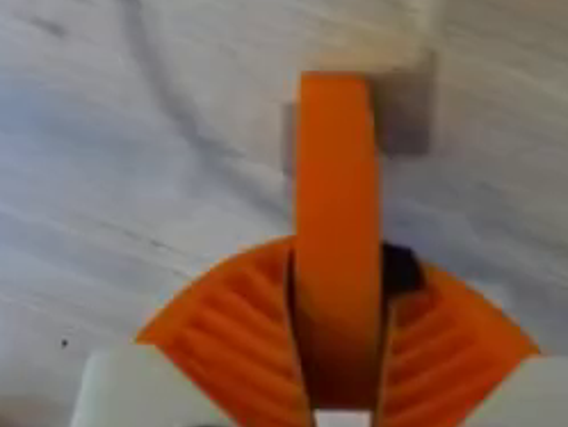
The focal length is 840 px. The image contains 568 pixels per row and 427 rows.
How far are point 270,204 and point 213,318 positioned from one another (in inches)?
3.42

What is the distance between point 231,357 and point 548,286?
0.129 metres

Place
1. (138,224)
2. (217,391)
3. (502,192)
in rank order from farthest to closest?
(138,224), (502,192), (217,391)

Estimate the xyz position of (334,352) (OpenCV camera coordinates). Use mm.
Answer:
(11, 31, 185)

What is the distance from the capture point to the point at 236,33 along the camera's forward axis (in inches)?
9.07

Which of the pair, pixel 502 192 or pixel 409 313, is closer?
pixel 409 313

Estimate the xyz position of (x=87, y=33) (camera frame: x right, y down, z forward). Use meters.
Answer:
(-0.055, -0.050, 0.239)

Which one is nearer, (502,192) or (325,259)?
(325,259)

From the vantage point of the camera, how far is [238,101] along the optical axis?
0.242 meters

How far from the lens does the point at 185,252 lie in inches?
10.85

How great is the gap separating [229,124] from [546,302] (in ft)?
0.374

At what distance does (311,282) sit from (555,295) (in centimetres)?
10.9

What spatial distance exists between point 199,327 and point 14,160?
0.122 metres

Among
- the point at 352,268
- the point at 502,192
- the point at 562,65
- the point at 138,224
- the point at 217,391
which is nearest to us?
the point at 217,391

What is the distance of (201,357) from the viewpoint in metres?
0.169

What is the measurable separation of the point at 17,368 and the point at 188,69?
0.149m

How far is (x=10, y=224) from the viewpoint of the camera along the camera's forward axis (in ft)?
0.928

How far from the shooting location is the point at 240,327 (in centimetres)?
17.5

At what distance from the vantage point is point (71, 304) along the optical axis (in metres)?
0.298

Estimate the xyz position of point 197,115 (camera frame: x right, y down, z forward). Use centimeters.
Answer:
(-2.5, -2.9, 24.6)

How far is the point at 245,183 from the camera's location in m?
0.257

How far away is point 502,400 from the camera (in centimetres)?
15.4

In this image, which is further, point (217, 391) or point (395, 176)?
point (395, 176)
